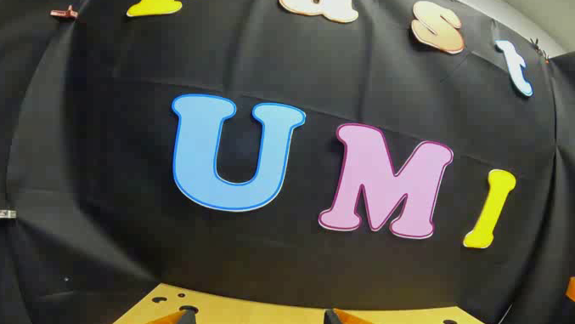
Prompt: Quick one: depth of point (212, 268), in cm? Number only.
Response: 69.9

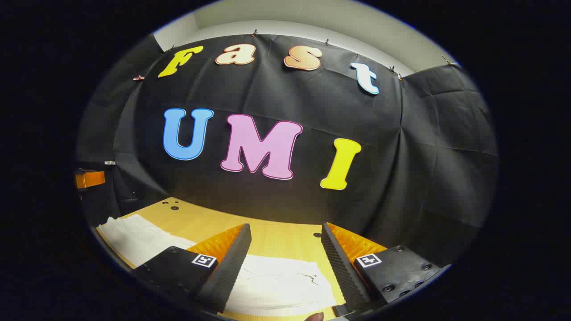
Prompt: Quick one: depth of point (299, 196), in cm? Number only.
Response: 74.0

